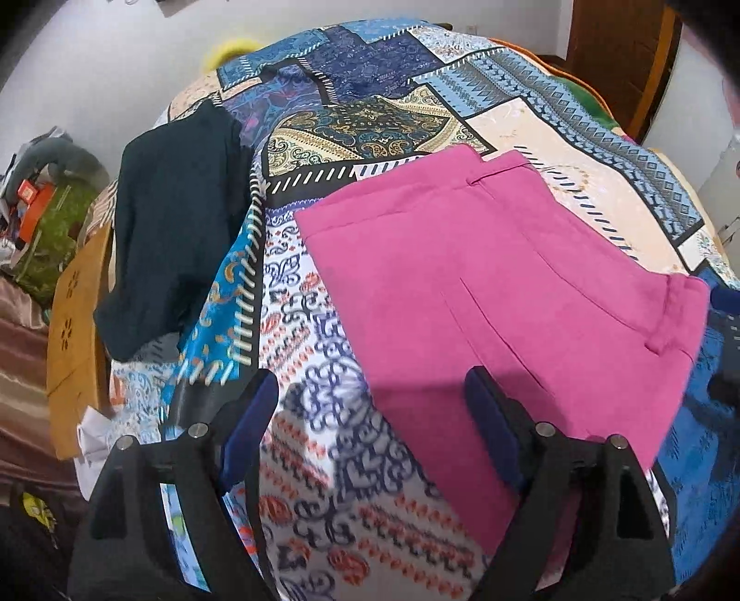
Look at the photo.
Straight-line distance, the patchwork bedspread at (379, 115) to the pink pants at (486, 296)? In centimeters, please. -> My estimate is 26.2 centimeters.
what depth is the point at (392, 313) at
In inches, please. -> Around 5.5 inches.
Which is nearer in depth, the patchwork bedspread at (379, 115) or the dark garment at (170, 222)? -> The dark garment is in front.
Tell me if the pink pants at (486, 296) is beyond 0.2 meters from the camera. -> no
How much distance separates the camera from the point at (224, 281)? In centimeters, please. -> About 17.4 centimeters.
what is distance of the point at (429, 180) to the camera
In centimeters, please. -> The depth is 18.8 centimeters.
